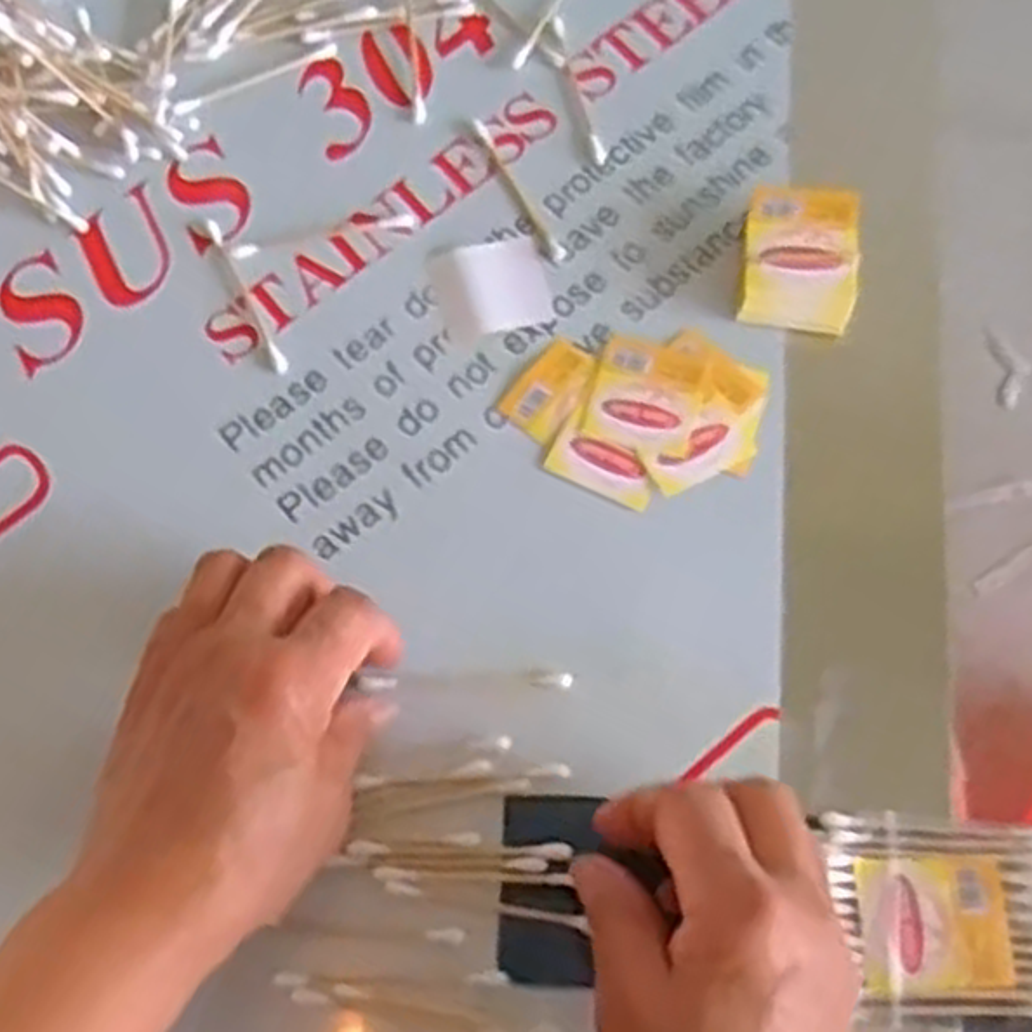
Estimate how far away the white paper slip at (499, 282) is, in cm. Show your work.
Endpoints: (435, 299), (548, 277)
Physical size: about 4.4 cm
Size in pixels = sqrt((548 - 435)^2 + (299 - 277)^2) = 115 px
Focal length: about 1280 px
Depth = focal length * physical size / size in pixels = 1280 * 4.4 / 115 = 49.0 cm
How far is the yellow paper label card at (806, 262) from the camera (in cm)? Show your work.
Endpoints: (799, 188), (799, 332)
Physical size: about 5.4 cm
Size in pixels = 332 - 188 = 144 px
Depth = focal length * physical size / size in pixels = 1280 * 5.4 / 144 = 48.0 cm
